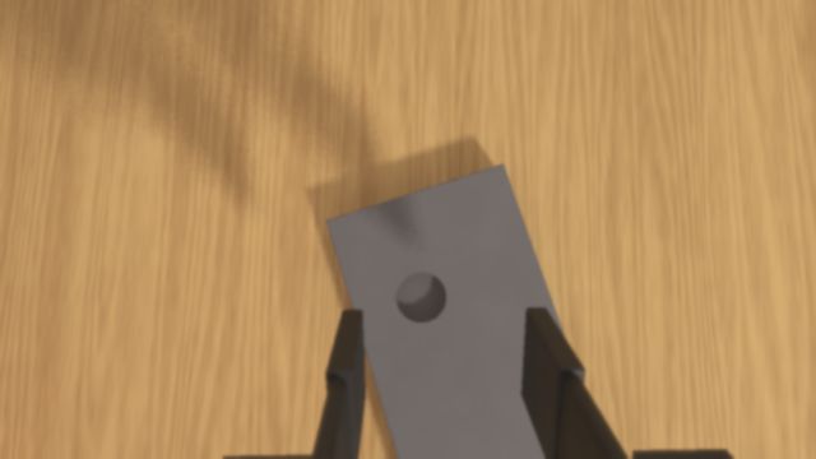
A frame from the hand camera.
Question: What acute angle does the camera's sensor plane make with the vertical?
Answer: 82 deg

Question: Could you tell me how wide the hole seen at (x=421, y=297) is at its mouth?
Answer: 0.7 in

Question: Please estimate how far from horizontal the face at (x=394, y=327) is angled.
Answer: 0 deg

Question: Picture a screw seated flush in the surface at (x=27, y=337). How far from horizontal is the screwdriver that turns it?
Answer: 90 deg

